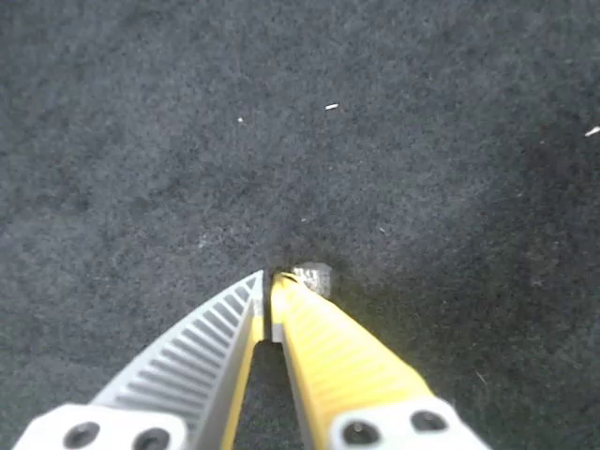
the point at (226, 176) distance from lens ... 0.116 m
the point at (551, 180) distance from lens ... 0.114 m
the point at (306, 273) distance from lens ... 0.119 m
the point at (418, 119) distance from lens ... 0.112 m
the point at (22, 214) distance from lens ... 0.119 m
the point at (583, 96) distance from lens ... 0.109 m
